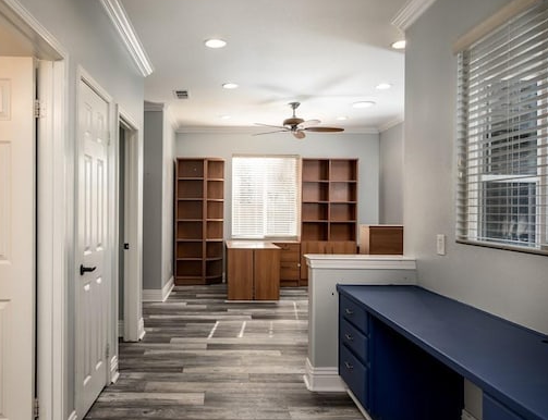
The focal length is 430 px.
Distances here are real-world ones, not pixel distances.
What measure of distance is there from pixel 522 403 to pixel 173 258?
670cm

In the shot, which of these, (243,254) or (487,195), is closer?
(487,195)

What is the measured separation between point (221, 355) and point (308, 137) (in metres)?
4.99

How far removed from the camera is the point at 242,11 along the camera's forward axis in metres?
3.19

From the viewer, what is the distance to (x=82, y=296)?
255cm

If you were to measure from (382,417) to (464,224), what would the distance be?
1201mm

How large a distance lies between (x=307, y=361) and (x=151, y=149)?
13.0ft

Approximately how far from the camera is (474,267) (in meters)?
2.35

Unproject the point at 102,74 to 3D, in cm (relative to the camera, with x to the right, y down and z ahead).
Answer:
(-118, -93, 297)

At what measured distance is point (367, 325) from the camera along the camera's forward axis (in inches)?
97.8

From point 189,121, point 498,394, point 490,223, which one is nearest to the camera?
point 498,394

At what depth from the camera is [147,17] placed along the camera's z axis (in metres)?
3.28

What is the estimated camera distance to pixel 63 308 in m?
2.16

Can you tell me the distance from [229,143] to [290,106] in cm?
210

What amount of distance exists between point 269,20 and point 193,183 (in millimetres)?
4537

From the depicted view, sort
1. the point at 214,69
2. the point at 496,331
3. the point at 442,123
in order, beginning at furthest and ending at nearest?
the point at 214,69, the point at 442,123, the point at 496,331

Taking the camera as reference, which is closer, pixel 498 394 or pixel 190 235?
pixel 498 394

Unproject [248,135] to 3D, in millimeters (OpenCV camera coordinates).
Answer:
(-460, -1360, 7899)

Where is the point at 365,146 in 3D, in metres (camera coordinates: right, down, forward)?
(1.68, -1.17, 7.98)

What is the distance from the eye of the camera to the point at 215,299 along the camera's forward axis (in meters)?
6.24

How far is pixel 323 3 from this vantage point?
10.2 ft

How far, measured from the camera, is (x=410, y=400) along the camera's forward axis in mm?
2441

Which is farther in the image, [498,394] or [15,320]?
[15,320]
